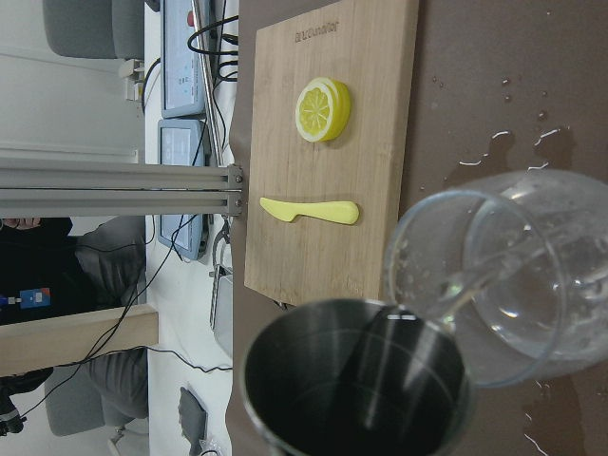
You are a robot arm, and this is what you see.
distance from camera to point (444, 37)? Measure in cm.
~36 cm

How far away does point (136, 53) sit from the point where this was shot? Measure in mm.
~1769 mm

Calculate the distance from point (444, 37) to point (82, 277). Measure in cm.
~137 cm

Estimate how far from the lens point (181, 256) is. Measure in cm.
~104 cm

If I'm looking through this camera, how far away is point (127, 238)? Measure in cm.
~131 cm

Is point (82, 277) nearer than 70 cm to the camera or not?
No

